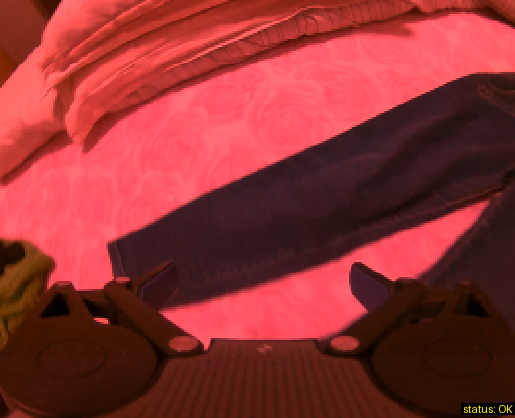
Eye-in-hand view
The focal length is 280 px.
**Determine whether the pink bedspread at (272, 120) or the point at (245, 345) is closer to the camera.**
The point at (245, 345)

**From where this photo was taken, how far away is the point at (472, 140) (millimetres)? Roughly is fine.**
323 mm

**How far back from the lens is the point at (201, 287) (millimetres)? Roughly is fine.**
332 mm

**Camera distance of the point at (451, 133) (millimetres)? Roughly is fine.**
325 mm

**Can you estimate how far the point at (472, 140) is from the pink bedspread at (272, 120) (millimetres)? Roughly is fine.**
330 mm

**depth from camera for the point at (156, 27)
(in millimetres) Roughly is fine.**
365 mm

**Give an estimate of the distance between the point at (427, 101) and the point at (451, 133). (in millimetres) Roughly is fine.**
68 mm

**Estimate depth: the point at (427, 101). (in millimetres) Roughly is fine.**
351 mm

